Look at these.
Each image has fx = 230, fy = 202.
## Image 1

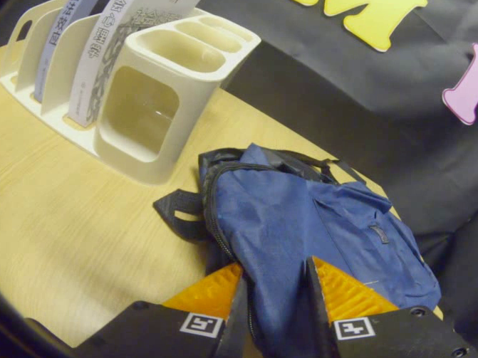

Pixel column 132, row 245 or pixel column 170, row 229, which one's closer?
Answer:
Pixel column 132, row 245.
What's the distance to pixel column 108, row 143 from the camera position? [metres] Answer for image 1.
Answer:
0.238 m.
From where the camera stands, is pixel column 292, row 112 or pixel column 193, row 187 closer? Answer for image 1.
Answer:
Pixel column 193, row 187.
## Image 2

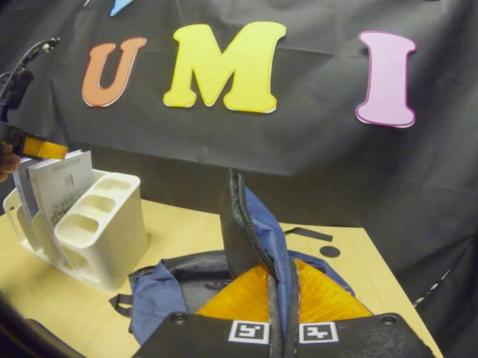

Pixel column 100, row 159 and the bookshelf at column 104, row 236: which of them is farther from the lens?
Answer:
Pixel column 100, row 159.
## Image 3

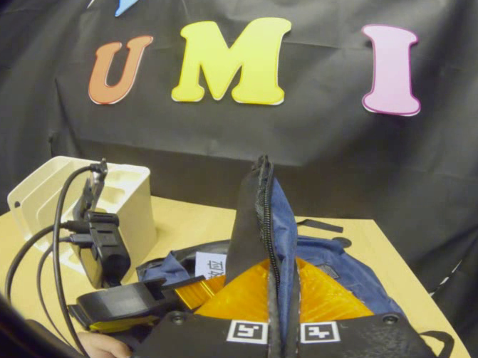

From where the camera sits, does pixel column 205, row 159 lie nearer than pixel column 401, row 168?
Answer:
No.
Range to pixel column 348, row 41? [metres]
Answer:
0.468 m.
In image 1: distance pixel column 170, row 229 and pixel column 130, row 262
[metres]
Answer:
0.062 m.
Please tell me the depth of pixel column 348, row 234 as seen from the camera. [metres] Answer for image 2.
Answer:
0.627 m.
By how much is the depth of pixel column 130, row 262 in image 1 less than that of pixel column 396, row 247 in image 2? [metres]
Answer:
0.390 m.
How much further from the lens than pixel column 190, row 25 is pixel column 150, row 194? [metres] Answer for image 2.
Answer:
0.202 m.
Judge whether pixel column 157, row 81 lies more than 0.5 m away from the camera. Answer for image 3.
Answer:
Yes.
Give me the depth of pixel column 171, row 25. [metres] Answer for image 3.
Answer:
0.619 m.
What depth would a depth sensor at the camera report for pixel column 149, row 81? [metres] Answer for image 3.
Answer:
0.688 m.
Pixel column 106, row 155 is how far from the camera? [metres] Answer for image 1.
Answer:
0.245 m.
